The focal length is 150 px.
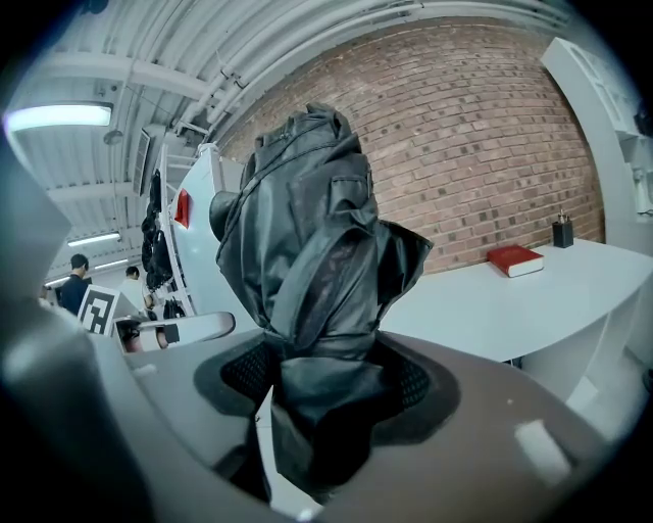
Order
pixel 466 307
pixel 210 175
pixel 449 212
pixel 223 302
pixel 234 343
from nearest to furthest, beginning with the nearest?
pixel 234 343, pixel 466 307, pixel 210 175, pixel 223 302, pixel 449 212

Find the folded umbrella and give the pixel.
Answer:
[306, 225]

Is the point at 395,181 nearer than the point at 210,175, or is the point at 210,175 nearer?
the point at 210,175

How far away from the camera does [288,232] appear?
8.0 centimetres

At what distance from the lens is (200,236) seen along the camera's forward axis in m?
0.510

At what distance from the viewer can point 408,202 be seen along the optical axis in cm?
74.0

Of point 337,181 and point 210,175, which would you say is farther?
point 210,175

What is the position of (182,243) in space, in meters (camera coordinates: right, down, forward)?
(-0.726, -0.066, 0.613)

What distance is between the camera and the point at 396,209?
77.5 centimetres

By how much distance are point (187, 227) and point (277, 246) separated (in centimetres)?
76.0

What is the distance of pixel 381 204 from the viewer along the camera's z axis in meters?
0.805

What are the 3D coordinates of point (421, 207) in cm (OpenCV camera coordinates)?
(50.3, -25.6, 71.6)

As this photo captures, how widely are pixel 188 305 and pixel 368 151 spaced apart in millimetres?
1361

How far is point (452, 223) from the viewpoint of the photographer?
661mm

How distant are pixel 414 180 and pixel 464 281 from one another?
21.78 inches

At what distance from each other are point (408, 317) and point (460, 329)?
181 mm

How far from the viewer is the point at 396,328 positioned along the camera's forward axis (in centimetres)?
44.9

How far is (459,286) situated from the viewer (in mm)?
522
